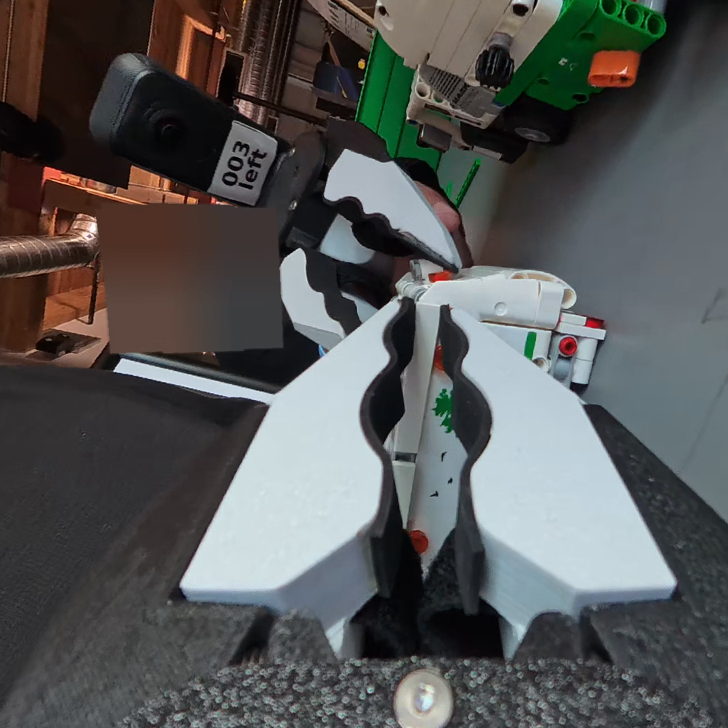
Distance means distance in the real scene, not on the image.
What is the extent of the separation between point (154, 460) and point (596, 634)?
28.1 centimetres

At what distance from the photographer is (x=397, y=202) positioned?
0.626 feet

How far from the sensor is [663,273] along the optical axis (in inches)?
5.28

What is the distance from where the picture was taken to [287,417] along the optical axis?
0.095m

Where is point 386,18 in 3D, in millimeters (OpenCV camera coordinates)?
(10, -131, 186)

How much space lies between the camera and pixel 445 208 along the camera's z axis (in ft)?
0.777

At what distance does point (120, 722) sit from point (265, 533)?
0.025 metres

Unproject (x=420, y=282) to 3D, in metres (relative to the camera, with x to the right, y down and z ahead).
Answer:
(0.021, -0.029, 0.174)

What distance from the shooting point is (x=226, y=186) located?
27.3 cm

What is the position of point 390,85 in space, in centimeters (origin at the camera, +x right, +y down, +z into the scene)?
(3.4, -30.0, 53.0)

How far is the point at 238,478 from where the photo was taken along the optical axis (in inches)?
3.29

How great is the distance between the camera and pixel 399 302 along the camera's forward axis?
5.12 inches

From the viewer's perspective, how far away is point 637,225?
153 millimetres

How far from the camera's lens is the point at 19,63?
3654mm
